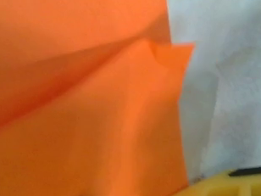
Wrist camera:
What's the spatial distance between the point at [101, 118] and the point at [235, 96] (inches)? 2.4 in
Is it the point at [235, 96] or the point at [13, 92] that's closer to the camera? the point at [13, 92]
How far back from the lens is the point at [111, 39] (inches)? 3.2 in
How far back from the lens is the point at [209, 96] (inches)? 4.5 in
